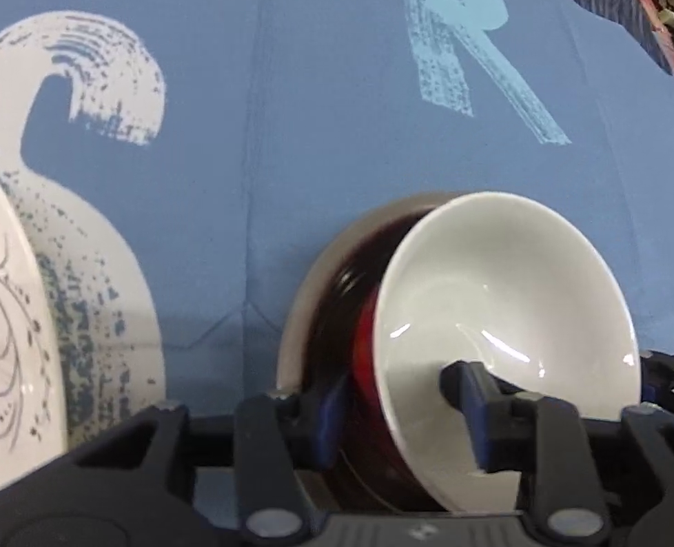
Prompt: From where this photo was taken, how far away is the table at (288, 67) (m)?
Response: 0.240 m

Prompt: From where this photo was taken, how far away is the surface at (278, 83) (m)?
Response: 0.235 m

Prompt: From where this photo was taken, how far away is the surface at (589, 131) (m)?
Response: 0.322 m

Prompt: From where this photo was taken, how far away is the surface at (513, 412) (m)?
Response: 0.099 m

Prompt: From where this photo was taken, how far away is the surface at (136, 200) (m)?
Response: 0.190 m

Prompt: From where this photo was taken, how far away is the surface at (476, 386) (m)?
Response: 0.118 m

Prompt: What's the camera depth reading for the surface at (582, 130) (m)?
Response: 0.319 m

